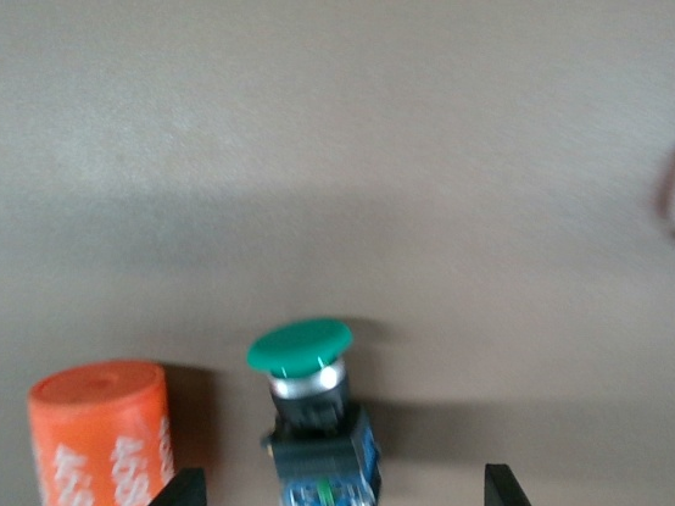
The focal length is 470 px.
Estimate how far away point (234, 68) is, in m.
0.17
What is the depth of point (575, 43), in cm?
15.7
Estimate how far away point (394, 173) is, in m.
0.17
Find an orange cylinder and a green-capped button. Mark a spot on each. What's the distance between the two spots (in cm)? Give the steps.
Orange cylinder: pixel (99, 415), depth: about 16.7 cm
Green-capped button: pixel (299, 348), depth: about 16.6 cm
Difference across the image: about 7.5 cm
Depth difference = 16.7 - 16.6 = 0.1 cm
Distance = sqrt(difference across the image^2 + depth difference^2) = sqrt(7.5^2 + 0.1^2) = 7.5 cm
